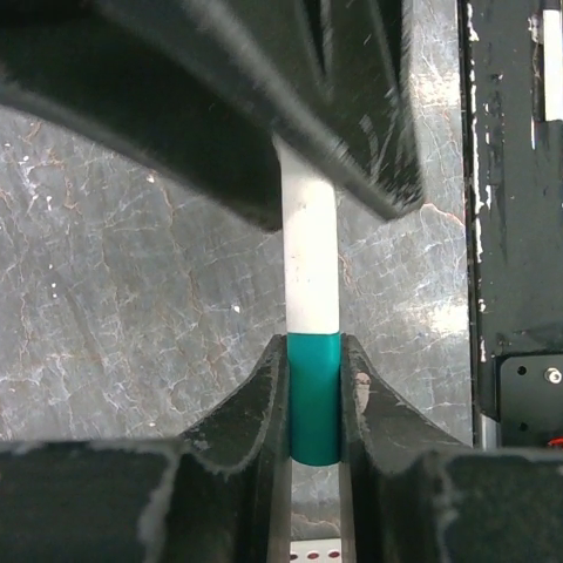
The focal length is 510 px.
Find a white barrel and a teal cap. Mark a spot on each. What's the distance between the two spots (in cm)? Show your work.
White barrel: at (311, 258), depth ≈ 11.1 cm
Teal cap: at (314, 405), depth ≈ 11.3 cm
Offset in the image plane ≈ 3.2 cm
Depth offset = 11.3 − 11.1 = 0.2 cm
Total distance = √(offset in the image plane² + depth offset²) = √(3.2² + 0.2²) = 3.2 cm
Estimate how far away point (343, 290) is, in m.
0.351
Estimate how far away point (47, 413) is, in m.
0.370
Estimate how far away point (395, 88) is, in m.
0.111
